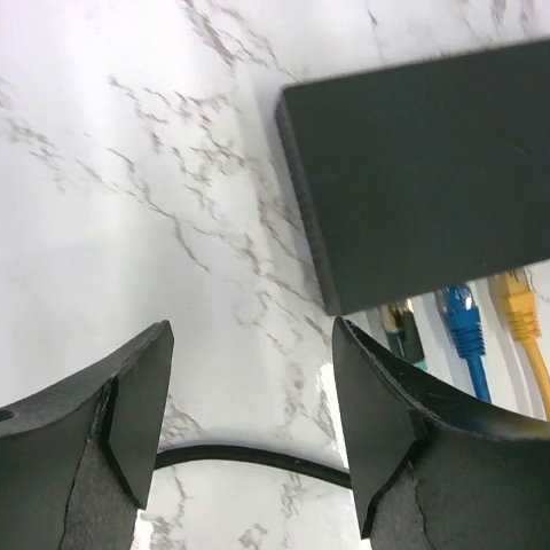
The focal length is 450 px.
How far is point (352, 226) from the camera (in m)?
0.19
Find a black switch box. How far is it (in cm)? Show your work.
Location: (450, 171)
Edge pixels: (438, 61), (488, 274)
Span in pixels = √((488 - 438)² + (274 - 61)²) = 219 px
Physical span ≈ 9.6 cm
Distance = focal length · physical span / span in pixels = 450 · 9.6 / 219 = 19.7 cm
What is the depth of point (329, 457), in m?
0.20
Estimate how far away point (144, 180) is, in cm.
20.2
